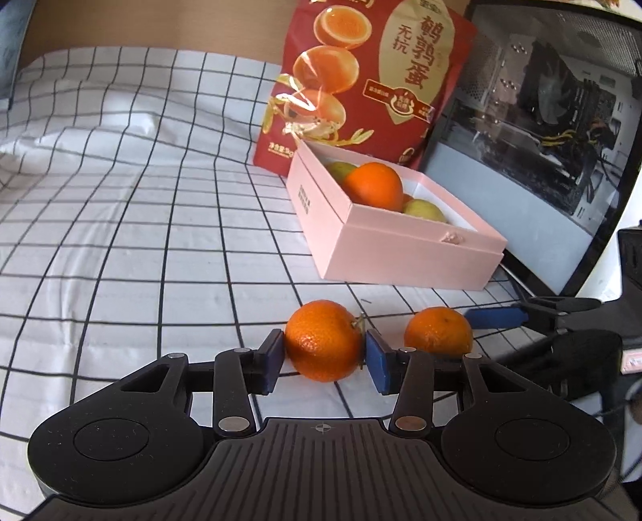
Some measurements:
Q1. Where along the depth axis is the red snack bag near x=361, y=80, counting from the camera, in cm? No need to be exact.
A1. ~35 centimeters.

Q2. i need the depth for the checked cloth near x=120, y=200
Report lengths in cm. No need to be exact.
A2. ~25 centimeters.

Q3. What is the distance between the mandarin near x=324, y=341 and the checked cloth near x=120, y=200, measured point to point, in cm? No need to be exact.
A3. ~25 centimeters.

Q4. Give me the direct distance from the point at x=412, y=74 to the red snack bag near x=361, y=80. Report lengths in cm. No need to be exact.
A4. ~8 centimeters.

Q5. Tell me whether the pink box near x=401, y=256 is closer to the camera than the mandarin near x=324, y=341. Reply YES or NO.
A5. NO.

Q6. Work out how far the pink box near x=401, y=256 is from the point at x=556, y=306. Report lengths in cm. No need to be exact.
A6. ~14 centimeters.

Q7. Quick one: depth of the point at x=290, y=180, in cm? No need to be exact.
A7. ~36 centimeters.

